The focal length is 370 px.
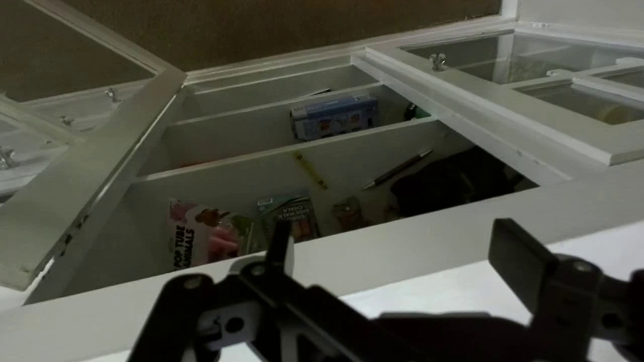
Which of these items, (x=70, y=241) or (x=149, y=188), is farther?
(x=149, y=188)

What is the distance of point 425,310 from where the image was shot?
24.5 centimetres

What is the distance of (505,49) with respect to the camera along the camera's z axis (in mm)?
1139

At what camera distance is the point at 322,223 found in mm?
662

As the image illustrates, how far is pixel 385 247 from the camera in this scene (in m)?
0.260

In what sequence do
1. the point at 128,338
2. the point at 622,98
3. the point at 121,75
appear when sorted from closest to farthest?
1. the point at 128,338
2. the point at 622,98
3. the point at 121,75

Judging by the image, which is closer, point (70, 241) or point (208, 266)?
point (208, 266)

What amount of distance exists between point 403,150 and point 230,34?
79.0cm

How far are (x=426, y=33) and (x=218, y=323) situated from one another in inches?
50.30

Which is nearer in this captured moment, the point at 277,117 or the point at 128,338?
the point at 128,338

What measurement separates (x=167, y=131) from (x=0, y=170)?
1.172ft

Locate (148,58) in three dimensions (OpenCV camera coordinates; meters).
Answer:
(-0.507, -0.362, 1.068)

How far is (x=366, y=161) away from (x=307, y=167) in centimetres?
10.0

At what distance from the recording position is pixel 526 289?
0.440 feet

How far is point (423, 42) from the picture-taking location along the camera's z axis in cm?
109.1

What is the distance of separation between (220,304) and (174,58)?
47.79 inches

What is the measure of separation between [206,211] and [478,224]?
444 millimetres

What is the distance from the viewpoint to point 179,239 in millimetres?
608

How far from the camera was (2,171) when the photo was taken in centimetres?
47.5

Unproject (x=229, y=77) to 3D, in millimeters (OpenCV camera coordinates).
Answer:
(-282, -317, 1100)

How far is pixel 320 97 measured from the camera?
2.848 feet

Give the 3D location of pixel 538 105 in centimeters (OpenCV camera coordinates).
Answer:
(28.5, -10.4, 49.2)

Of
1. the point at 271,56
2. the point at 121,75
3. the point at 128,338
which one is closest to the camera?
the point at 128,338
